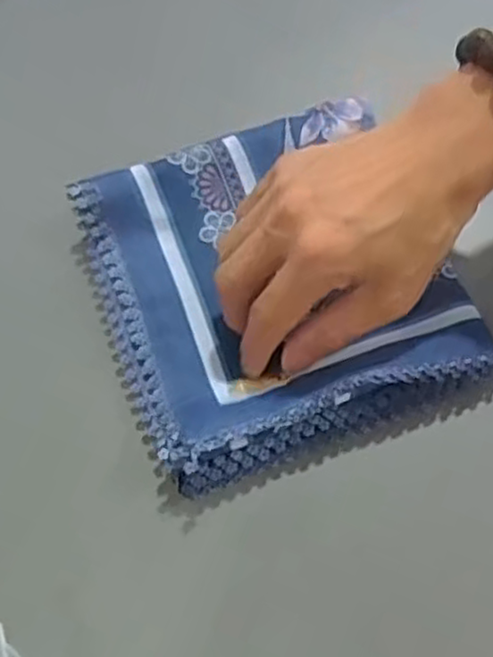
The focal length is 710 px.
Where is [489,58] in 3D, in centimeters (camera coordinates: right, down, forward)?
(10.7, -11.8, 31.2)

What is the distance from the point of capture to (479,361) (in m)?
0.356

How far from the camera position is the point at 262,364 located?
1.187ft

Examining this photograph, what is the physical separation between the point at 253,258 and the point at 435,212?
8.5cm

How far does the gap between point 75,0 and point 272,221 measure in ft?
0.990

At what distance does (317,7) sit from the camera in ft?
1.682

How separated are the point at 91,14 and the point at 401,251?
1.079ft

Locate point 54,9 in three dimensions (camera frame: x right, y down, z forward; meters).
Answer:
(-0.131, -0.220, 0.526)

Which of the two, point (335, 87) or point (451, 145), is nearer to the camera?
point (451, 145)

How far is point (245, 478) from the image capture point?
1.196ft

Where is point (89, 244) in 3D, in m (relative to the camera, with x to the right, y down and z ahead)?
(-0.086, -0.046, 0.409)

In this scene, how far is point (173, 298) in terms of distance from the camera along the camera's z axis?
0.400 meters

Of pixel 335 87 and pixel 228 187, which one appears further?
pixel 335 87

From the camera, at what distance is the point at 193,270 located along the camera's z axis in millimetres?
407

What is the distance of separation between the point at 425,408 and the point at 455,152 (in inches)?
5.25

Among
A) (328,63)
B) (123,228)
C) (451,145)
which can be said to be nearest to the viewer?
(451,145)

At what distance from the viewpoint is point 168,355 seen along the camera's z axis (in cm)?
38.4

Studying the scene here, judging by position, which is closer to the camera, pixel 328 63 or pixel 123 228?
pixel 123 228

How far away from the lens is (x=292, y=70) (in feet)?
1.743

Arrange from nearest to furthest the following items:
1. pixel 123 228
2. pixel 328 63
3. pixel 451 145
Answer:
1. pixel 451 145
2. pixel 123 228
3. pixel 328 63

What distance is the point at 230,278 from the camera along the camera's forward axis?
1.118 feet

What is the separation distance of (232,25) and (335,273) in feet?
0.950

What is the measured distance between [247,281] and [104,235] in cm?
10.9
